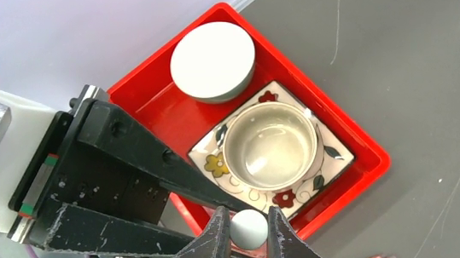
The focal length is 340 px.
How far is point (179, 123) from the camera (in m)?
0.651
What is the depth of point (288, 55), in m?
0.655
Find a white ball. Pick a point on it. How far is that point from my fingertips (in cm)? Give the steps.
Where the fingertips would meet: at (251, 213), depth ≈ 14.9 cm
White ball: at (247, 224), depth ≈ 13.0 cm
Ahead = object depth − fingertip depth = 13.0 − 14.9 = -1.9 cm
Right of the fingertips ≈ -0.1 cm
Down from the fingertips ≈ 0.2 cm
Straight-line distance = √(ahead² + right² + down²) = √((-1.9)² + (-0.1)² + 0.2²) = 1.9 cm
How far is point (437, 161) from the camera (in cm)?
53.9
